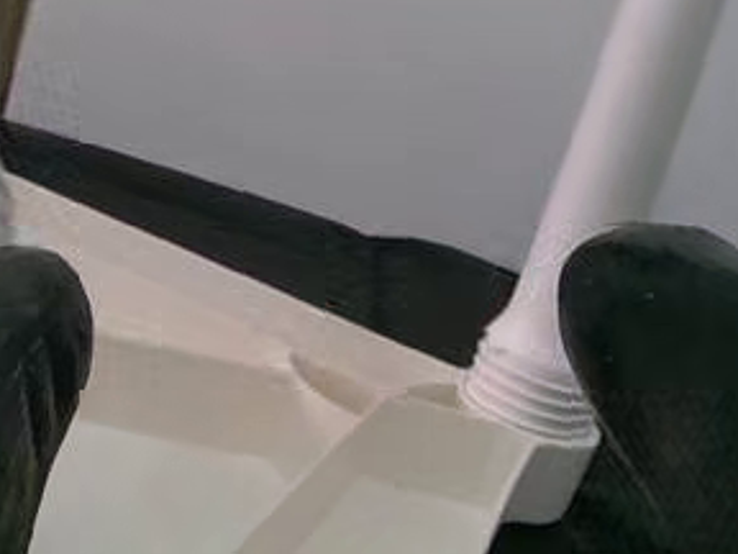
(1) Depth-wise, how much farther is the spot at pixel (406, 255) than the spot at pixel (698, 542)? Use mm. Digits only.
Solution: 622
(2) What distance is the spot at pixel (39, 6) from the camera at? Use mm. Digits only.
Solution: 716
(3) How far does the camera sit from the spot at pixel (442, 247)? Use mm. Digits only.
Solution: 706
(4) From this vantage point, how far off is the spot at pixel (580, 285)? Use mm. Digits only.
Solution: 100
